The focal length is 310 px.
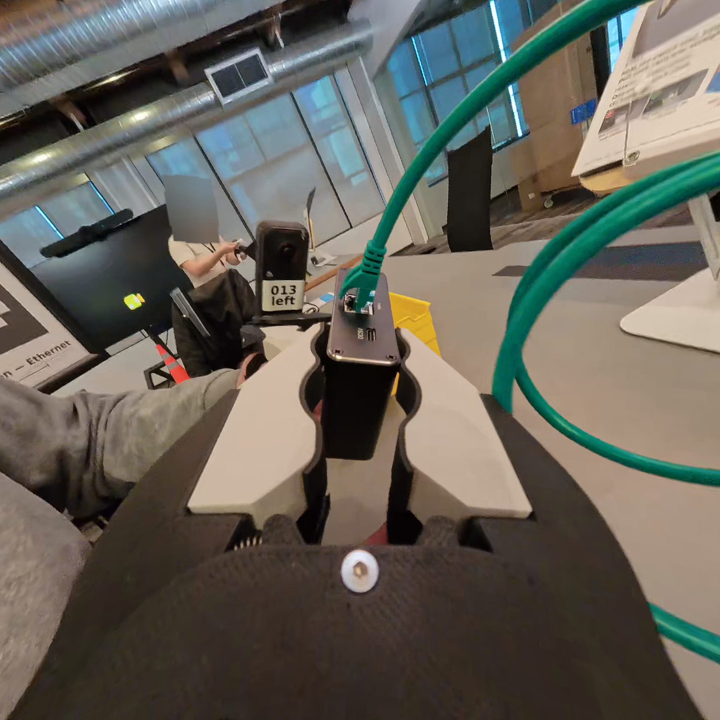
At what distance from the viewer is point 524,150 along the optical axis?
361.6cm

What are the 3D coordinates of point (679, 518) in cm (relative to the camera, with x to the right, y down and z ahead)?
(20.1, 9.9, 19.5)

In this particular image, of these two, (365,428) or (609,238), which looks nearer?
(609,238)

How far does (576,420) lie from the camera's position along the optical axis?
0.287 metres

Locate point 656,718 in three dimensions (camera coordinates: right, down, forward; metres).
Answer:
(0.036, 0.043, 0.038)

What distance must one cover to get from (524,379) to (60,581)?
31.8 cm

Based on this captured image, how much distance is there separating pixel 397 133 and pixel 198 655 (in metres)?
5.981

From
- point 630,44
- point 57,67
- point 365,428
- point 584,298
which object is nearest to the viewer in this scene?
point 365,428

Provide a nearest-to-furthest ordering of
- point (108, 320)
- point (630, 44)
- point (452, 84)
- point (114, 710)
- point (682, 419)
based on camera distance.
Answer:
point (114, 710), point (682, 419), point (630, 44), point (108, 320), point (452, 84)

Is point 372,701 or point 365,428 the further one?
point 365,428

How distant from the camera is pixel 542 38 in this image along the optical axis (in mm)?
70

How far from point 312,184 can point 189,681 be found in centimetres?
571.1

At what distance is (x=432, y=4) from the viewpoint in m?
3.993

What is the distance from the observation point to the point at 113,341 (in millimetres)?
3443

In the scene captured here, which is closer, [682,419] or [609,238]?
[609,238]

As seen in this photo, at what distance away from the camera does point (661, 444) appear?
0.237m

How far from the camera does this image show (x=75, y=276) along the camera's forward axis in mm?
3171

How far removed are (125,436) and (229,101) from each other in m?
4.711

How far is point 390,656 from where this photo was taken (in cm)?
4.1

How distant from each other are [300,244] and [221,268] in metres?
2.257

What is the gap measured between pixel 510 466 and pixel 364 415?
0.209 feet

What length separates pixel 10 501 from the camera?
241mm

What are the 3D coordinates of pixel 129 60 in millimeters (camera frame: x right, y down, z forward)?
(-1870, -2432, 2499)
